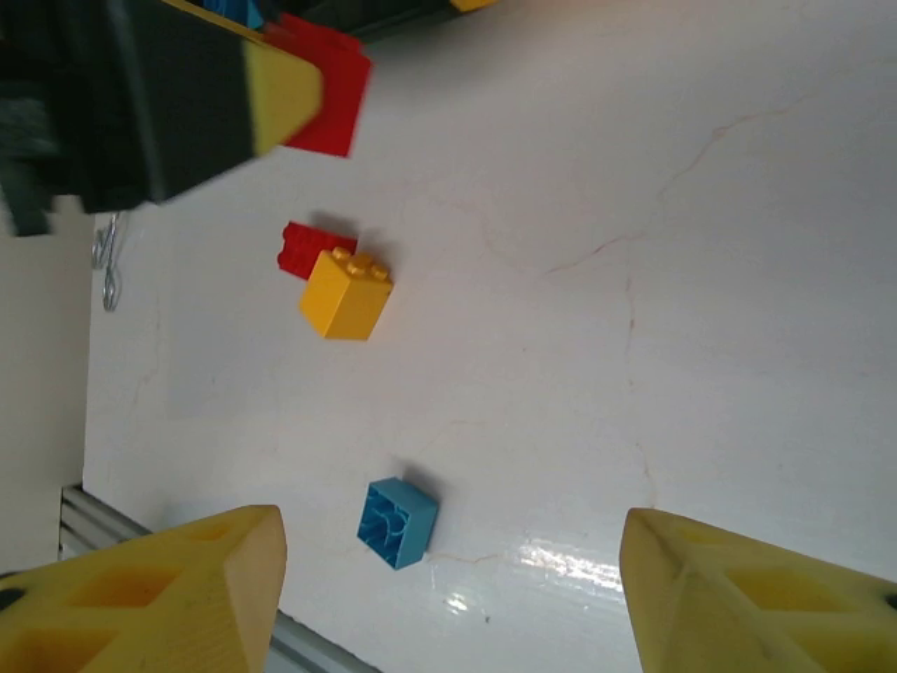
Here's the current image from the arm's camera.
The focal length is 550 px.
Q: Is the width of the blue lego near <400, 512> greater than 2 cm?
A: yes
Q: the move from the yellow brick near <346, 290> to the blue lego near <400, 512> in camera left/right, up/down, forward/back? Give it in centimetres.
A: 2.8 right, then 11.3 down, then 0.9 back
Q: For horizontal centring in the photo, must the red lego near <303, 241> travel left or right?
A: right
